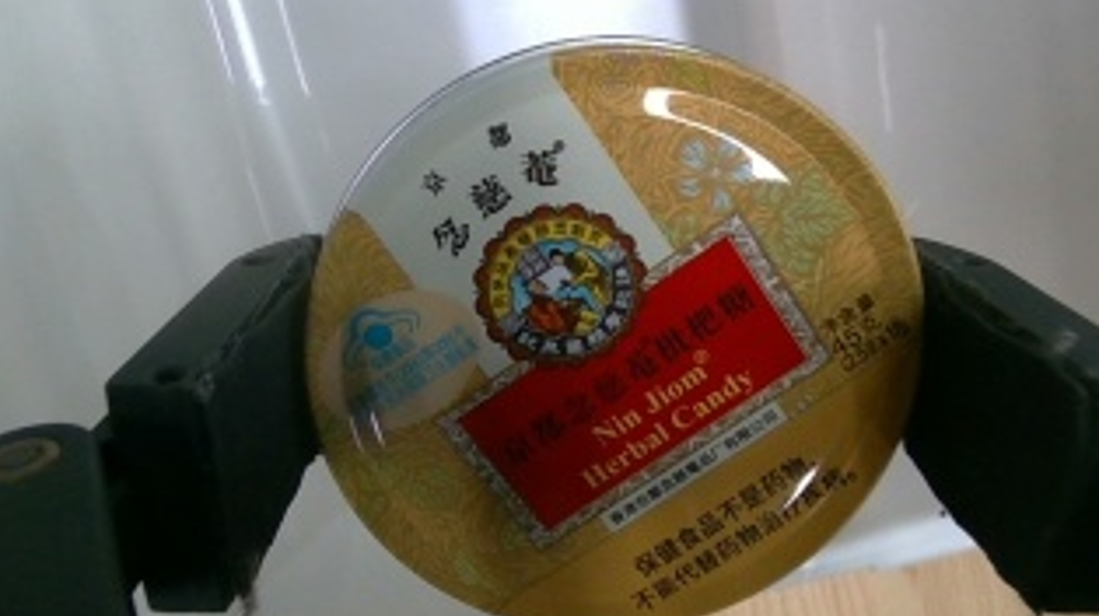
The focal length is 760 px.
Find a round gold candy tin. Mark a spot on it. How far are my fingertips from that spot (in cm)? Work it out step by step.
Where the fingertips would meet: at (601, 285), depth ≈ 11.2 cm
Round gold candy tin: at (614, 337), depth ≈ 7.9 cm
Forward = object depth − fingertip depth = 7.9 − 11.2 = -3.3 cm
Right of the fingertips ≈ -0.1 cm
Down from the fingertips ≈ 0.3 cm
Straight-line distance = √(forward² + right² + down²) = √((-3.3)² + (-0.1)² + 0.3²) = 3.3 cm
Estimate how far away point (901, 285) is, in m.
0.08
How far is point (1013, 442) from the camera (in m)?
0.07
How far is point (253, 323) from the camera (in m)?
0.07
